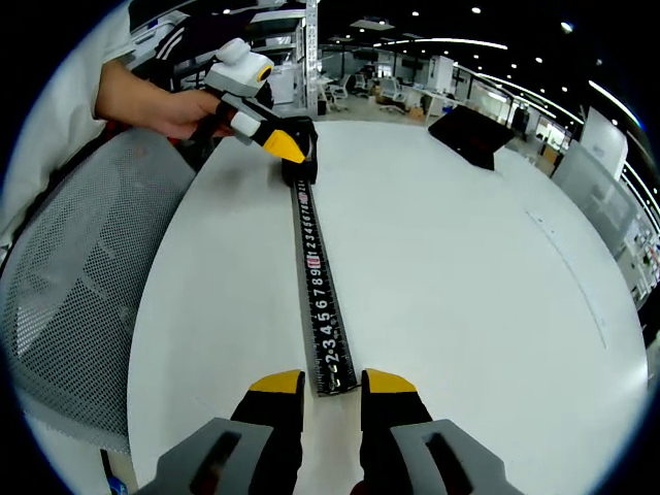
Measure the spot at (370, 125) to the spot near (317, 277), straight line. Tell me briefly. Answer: roughly 50.4 centimeters
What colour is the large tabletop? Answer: The tabletop is white.
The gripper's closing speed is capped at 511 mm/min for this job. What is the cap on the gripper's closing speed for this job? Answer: The closing speed is capped at 511 mm/min.
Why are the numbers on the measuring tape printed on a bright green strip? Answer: The strip is not green; the numbers are on a black tape.
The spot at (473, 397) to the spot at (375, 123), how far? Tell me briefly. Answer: Somewhere around 62.6 centimeters.
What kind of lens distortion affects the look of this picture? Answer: Strong fisheye curvature
